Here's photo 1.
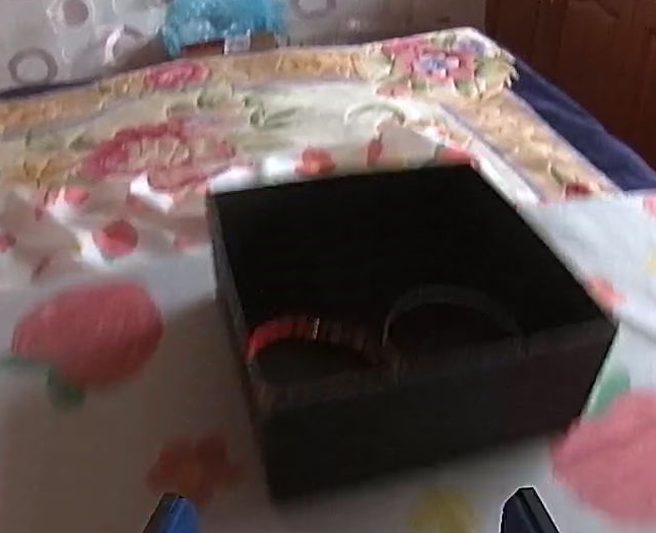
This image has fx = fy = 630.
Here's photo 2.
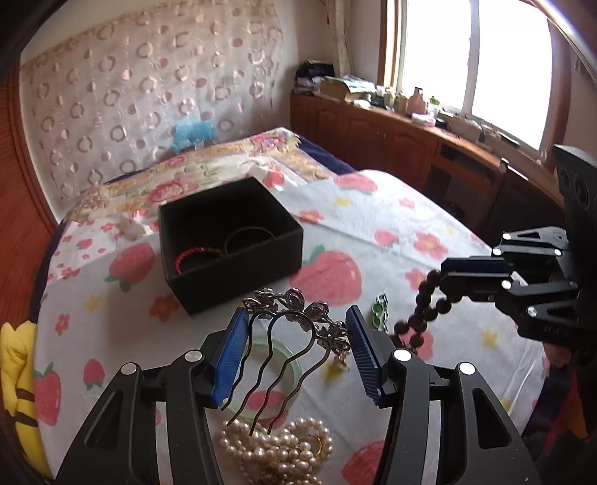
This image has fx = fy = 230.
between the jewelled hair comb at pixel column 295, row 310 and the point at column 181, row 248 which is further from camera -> The point at column 181, row 248
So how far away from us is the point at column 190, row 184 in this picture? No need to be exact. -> Roughly 95 cm
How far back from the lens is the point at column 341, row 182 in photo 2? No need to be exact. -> Roughly 39 cm
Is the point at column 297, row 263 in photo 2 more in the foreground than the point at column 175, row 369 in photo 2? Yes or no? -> No
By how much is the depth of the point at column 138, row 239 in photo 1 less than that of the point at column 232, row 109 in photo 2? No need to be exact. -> 86 cm
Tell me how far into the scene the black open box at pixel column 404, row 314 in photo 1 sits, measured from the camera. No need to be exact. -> Roughly 28 cm
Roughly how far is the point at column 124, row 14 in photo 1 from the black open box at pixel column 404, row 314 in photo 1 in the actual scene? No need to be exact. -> Roughly 190 cm
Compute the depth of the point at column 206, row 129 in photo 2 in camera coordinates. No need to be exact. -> Roughly 163 cm
